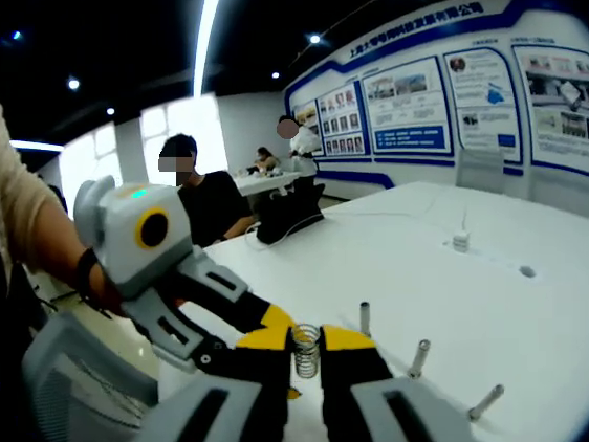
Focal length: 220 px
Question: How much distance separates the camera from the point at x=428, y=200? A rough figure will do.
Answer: 0.71 m

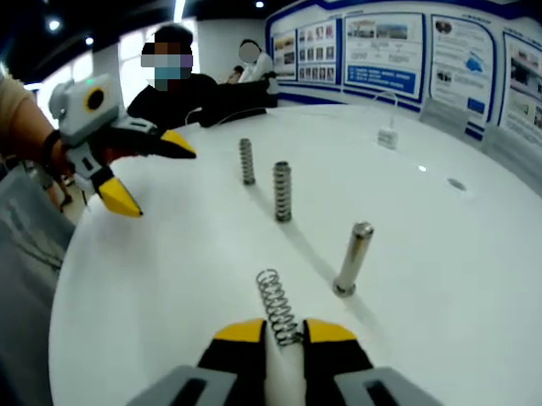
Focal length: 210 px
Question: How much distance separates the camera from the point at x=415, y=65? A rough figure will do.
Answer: 1.37 m

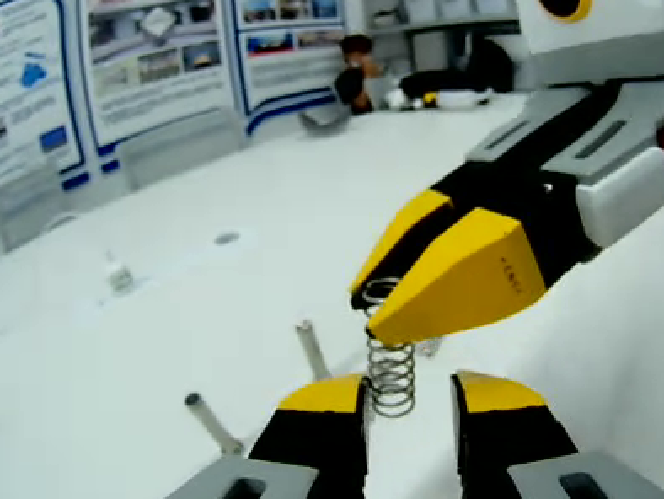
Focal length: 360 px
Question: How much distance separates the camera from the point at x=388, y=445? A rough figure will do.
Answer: 0.20 m

